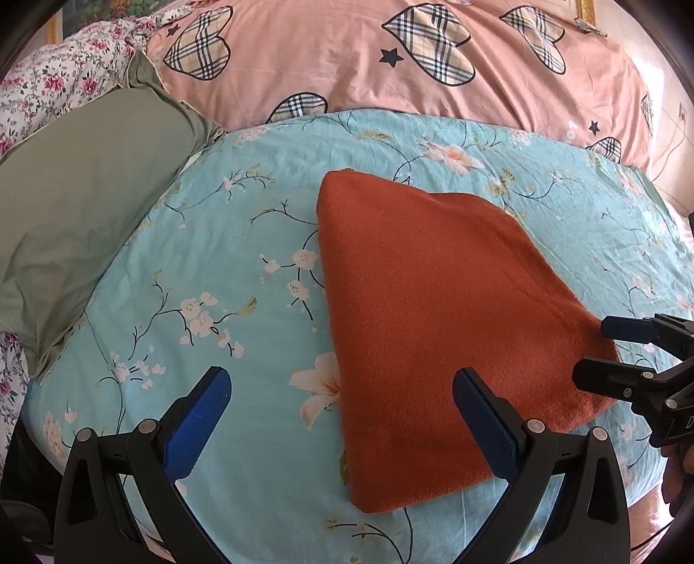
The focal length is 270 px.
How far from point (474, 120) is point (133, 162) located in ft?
2.21

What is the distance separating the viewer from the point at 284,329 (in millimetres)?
229

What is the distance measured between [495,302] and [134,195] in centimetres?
51.4

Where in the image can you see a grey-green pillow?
[78,208]

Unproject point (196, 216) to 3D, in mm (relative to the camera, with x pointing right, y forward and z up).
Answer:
(-218, 351, 113)

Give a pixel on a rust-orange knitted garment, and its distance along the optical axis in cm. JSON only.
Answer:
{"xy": [434, 313], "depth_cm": 18.5}

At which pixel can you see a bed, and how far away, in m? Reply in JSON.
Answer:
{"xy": [564, 208], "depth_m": 0.308}

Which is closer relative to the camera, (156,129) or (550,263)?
(550,263)

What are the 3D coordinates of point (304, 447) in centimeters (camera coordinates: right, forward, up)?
(-2.6, 16.3, -10.9)

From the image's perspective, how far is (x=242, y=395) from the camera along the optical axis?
0.19 m

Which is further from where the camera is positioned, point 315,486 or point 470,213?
point 470,213

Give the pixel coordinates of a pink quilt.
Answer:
(347, 57)

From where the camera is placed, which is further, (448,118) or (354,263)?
(448,118)

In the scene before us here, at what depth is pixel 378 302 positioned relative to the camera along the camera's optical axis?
188 mm

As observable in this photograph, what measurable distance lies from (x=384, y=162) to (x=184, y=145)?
399 millimetres

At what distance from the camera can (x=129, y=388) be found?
0.18 m

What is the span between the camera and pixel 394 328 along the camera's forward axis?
0.580 feet

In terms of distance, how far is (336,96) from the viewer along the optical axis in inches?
17.49

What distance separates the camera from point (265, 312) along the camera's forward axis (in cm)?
24.2

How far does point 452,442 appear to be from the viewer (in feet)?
0.44

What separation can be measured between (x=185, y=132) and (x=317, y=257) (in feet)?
1.44
